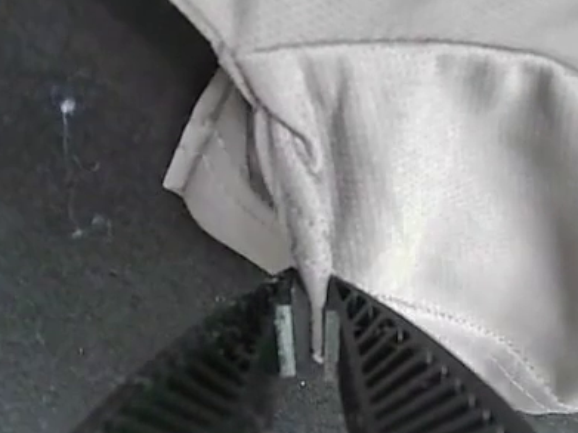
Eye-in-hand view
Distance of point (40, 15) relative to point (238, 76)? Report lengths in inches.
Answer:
Roughly 2.1 inches in a straight line.
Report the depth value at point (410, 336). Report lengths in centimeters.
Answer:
Looks like 11.1 centimeters.
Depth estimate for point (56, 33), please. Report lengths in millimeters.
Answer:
I'd say 168 millimeters.
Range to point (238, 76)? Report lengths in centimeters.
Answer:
Depth: 14.9 centimeters.
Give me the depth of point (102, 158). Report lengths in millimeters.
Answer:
Close to 184 millimeters.
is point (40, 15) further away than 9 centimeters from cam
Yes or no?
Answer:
Yes.
